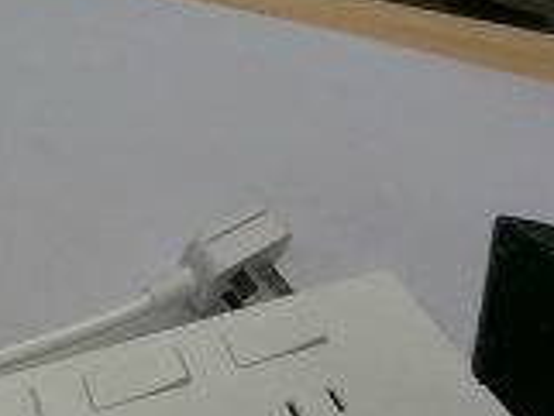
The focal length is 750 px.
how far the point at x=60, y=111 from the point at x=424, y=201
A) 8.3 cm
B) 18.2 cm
B)
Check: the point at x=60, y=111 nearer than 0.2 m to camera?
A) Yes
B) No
B)
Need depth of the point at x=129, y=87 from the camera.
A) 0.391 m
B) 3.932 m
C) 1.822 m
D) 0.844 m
A)
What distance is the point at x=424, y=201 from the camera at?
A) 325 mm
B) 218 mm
A)
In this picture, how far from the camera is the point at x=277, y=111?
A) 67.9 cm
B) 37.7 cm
B)
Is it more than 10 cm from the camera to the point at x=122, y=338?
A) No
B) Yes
B)
